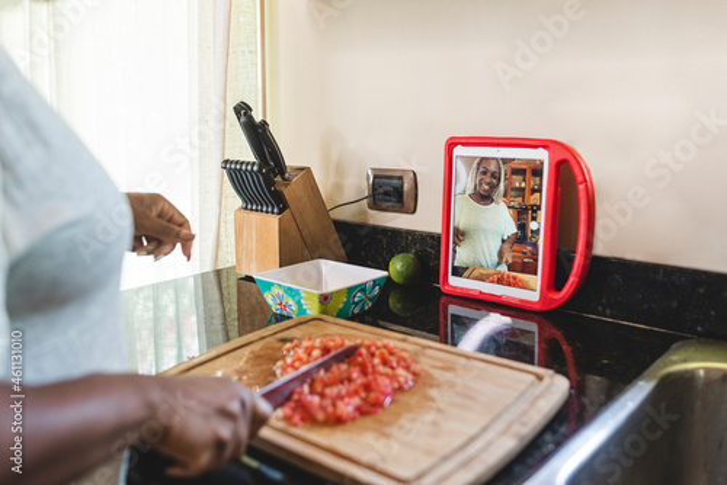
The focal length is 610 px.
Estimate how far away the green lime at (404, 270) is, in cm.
128.8
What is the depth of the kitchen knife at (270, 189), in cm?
128.4
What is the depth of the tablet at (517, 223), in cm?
114.8
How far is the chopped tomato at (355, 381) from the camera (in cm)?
76.4
